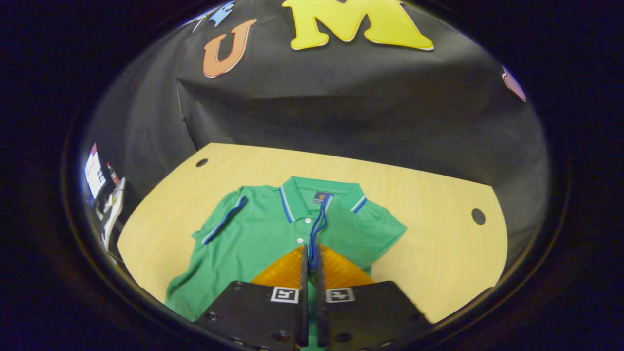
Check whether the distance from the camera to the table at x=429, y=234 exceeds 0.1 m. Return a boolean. True
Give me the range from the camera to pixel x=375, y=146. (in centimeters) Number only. 39.0
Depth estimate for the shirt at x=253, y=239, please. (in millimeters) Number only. 225
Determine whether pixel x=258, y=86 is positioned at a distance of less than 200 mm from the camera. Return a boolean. False
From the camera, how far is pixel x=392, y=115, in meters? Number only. 0.303
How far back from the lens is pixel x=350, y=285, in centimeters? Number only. 7.3
